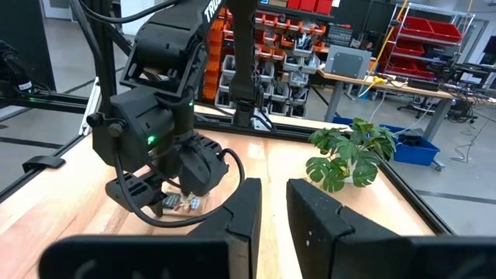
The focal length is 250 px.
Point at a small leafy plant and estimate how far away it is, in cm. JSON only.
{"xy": [369, 146], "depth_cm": 52.3}
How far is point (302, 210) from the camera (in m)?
0.08
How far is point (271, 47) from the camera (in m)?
2.15
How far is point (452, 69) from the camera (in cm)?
315.1
